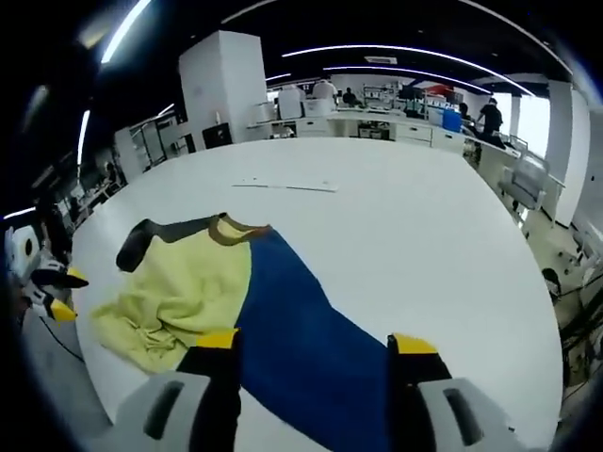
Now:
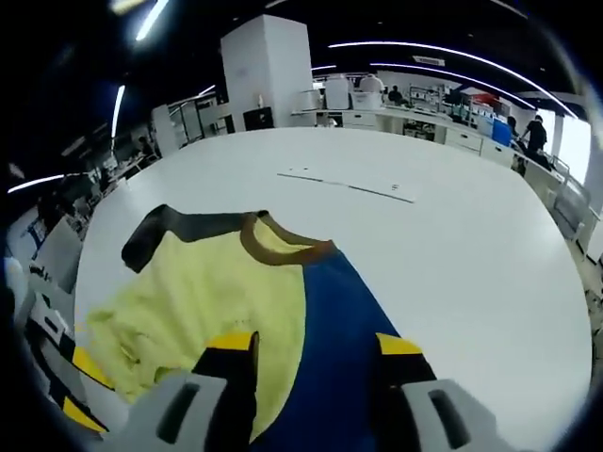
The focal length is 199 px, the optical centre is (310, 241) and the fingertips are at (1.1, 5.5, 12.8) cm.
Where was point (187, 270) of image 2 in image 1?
[174, 262]
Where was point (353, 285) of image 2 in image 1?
[285, 251]
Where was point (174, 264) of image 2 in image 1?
[164, 258]
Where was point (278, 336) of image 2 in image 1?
[238, 290]
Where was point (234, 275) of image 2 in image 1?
[206, 255]
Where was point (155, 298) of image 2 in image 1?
[153, 286]
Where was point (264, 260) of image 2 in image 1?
[225, 244]
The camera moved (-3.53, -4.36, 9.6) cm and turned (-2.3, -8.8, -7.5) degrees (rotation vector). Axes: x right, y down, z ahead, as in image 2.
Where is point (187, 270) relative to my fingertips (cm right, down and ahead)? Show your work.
In image 1: (174, 262)
Lens distortion: too large to triangulate
Depth by eye ≈ 20.4 cm
Right of the camera ≈ -14.7 cm
Down from the camera ≈ 3.5 cm
From the fingertips = (right, down, depth) - fingertips = (-14.7, 3.5, 20.4) - (1.1, 5.5, 12.8) = (-15.8, -2.0, 7.6) cm
If I closed now, would that point be between the fingertips? no
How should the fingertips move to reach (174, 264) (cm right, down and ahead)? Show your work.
In image 1: (164, 258)
Lens distortion: too large to triangulate
Depth by eye ≈ 21.4 cm
Right of the camera ≈ -17.7 cm
Down from the camera ≈ 2.9 cm
From the fingertips = (right, down, depth) - fingertips = (-17.7, 2.9, 21.4) - (1.1, 5.5, 12.8) = (-18.8, -2.6, 8.6) cm
If I closed now, would that point be between the fingertips? no
